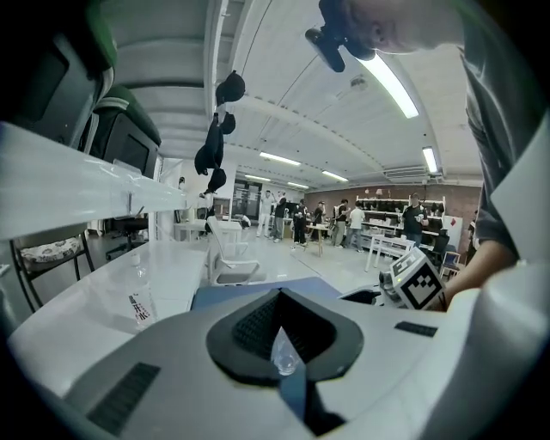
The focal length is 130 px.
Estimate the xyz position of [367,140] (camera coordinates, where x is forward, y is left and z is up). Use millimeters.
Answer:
(2360, -2116, 1982)

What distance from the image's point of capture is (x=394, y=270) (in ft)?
0.546

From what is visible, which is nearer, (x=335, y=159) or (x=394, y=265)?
(x=394, y=265)

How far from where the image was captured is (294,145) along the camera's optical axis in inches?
130.89

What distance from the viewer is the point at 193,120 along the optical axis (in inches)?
19.68

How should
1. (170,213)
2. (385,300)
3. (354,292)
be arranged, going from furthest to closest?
(170,213)
(354,292)
(385,300)

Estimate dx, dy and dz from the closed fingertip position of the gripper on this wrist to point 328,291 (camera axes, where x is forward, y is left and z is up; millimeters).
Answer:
(464, -247, -273)

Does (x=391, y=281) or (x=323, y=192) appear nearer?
(x=391, y=281)

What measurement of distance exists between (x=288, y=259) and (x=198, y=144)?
2.617 meters

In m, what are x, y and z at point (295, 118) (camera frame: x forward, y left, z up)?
(2.049, -0.352, 2.034)

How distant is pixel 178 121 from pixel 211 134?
12.43 inches

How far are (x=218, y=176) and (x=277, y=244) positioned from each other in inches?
120.16

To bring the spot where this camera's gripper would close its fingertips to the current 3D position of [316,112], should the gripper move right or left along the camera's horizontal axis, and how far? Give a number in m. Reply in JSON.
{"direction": "right", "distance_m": 0.734}

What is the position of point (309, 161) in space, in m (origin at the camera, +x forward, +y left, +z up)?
(4.274, -1.176, 2.246)

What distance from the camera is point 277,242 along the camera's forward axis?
13.906 ft

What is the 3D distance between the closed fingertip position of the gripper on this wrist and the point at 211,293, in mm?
499

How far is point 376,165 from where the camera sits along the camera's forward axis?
3.267m

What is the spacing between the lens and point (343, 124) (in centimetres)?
206.8

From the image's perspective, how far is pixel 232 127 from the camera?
930 mm

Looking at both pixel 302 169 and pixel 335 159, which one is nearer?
pixel 335 159

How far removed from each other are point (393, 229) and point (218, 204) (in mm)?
6230

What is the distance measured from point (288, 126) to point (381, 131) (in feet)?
6.619

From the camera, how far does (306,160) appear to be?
4.197 m

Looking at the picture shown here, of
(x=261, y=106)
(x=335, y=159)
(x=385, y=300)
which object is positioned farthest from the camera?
(x=335, y=159)

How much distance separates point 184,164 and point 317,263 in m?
5.278

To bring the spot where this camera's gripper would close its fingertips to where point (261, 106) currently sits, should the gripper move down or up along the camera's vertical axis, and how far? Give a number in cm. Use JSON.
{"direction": "up", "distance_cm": 210.7}

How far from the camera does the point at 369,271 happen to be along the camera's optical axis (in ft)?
7.910
